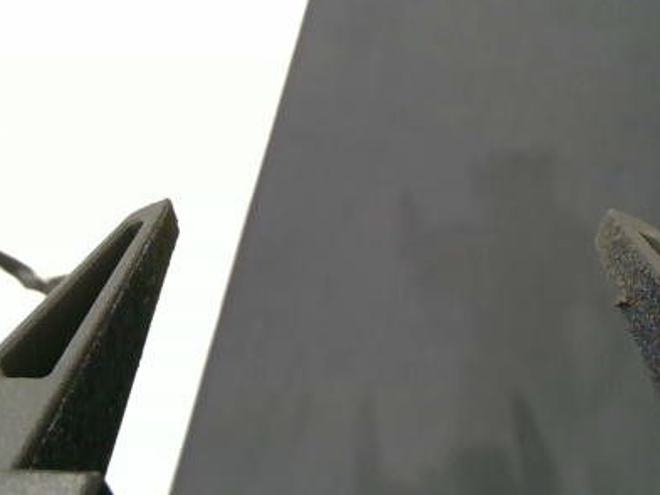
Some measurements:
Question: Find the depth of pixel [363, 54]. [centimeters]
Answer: Depth: 49.5 centimetres.

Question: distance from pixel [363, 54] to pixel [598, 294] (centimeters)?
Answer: Straight line: 28.8 centimetres.

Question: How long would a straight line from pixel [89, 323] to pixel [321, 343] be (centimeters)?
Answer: About 34.4 centimetres, straight-line.

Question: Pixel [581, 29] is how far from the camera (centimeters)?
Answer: Estimated at 44.8 centimetres.

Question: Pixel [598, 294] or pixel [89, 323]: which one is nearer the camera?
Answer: It looks like pixel [89, 323] is nearer.

